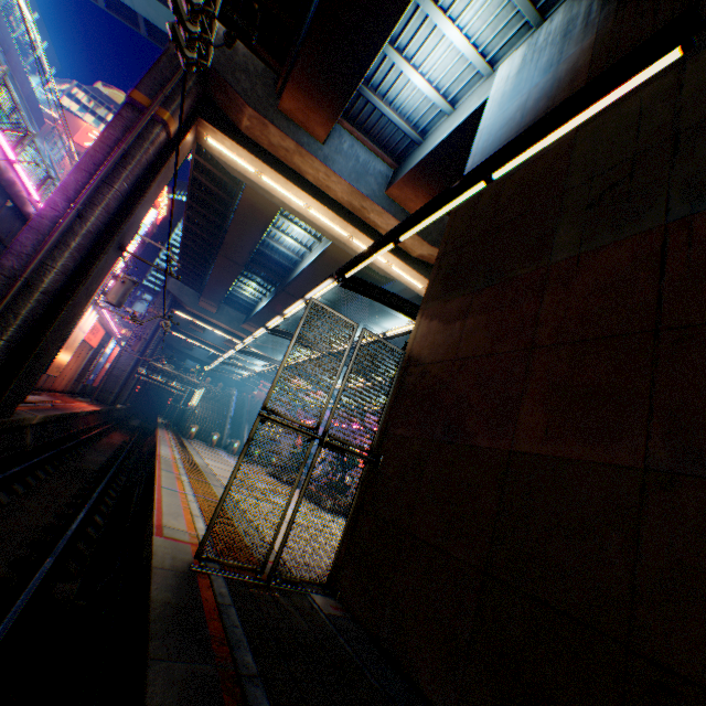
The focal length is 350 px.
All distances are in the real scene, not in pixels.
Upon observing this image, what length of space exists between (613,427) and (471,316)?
10.8ft

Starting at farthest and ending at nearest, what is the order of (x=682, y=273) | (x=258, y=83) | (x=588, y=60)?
(x=258, y=83)
(x=588, y=60)
(x=682, y=273)

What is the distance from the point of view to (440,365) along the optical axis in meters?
6.71

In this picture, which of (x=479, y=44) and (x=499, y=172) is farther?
(x=479, y=44)

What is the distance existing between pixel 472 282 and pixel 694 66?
4141 millimetres

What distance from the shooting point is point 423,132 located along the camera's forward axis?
14.5 metres

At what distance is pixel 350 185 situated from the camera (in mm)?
15156

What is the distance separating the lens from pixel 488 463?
15.9 feet

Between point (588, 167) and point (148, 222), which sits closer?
point (588, 167)

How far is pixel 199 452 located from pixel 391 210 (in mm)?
18519

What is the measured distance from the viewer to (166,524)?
22.2 ft

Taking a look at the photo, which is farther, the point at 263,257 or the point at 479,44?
the point at 263,257

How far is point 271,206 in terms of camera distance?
19781mm

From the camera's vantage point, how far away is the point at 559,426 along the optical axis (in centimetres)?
424

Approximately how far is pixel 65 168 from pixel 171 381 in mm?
29675

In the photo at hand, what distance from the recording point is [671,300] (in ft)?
12.6

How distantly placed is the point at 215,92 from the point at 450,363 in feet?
47.3

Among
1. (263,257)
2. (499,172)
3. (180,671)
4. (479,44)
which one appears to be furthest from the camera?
(263,257)

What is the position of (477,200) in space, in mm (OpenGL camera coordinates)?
(2972, 3659, -8453)

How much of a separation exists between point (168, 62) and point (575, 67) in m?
13.1

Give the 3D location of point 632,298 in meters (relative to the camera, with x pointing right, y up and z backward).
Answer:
(3.33, 0.65, -4.21)

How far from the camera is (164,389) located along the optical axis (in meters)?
74.8

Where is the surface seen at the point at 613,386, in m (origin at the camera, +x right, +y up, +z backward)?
(2.91, -0.37, -3.93)
